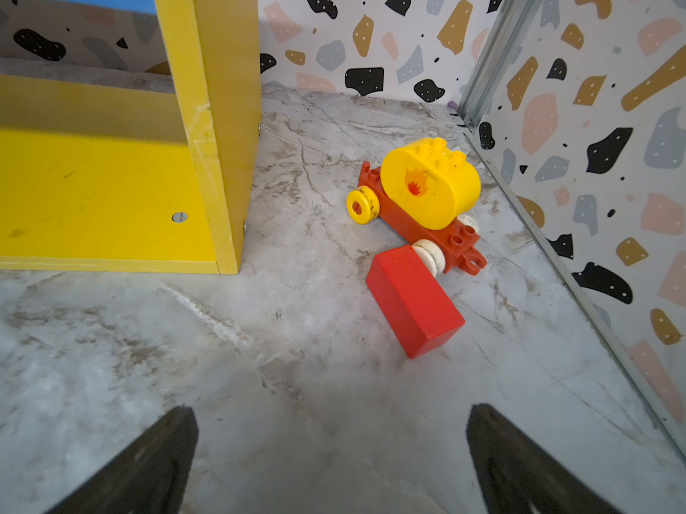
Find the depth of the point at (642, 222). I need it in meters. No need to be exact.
0.26 m.
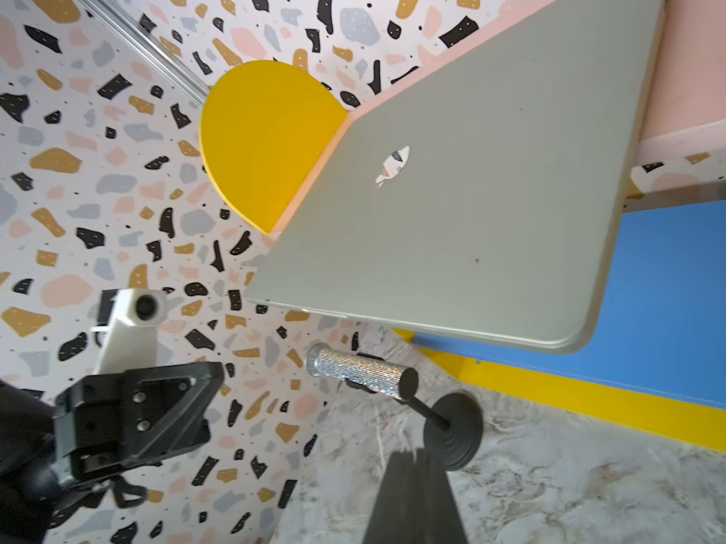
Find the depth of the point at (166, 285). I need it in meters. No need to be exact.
0.78 m.
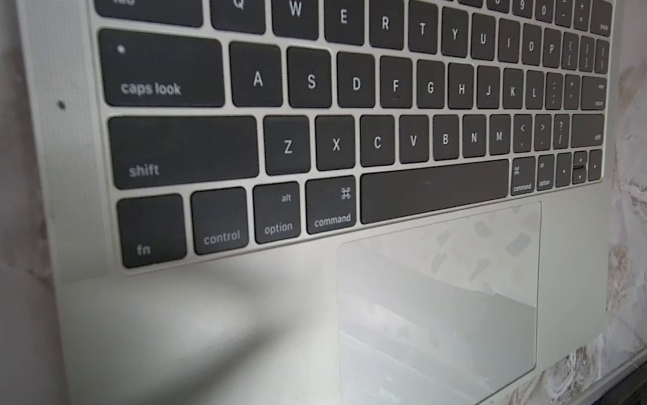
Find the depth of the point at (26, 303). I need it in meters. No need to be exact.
0.08 m.
